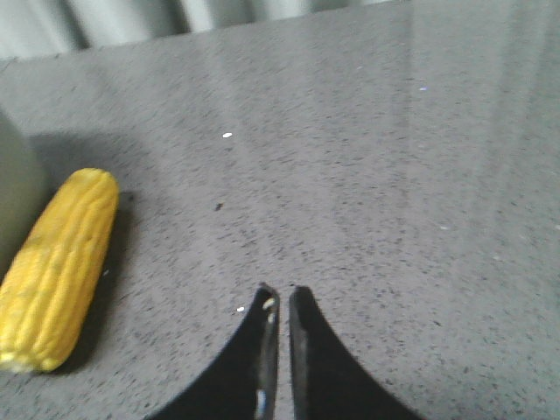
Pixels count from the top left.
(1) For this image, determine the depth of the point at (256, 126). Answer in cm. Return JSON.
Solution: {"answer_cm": 40.3}
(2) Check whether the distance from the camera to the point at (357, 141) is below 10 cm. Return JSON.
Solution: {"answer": false}
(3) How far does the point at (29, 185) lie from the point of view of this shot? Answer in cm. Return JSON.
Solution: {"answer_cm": 30.6}
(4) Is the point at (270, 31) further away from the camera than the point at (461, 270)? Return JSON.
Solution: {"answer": true}
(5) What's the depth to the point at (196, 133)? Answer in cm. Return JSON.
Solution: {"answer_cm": 40.8}
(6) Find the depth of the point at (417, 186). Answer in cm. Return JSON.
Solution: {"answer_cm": 31.9}
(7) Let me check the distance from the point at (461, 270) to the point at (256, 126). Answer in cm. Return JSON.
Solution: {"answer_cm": 22.3}
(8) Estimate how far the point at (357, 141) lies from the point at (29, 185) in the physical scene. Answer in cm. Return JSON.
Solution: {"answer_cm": 25.4}
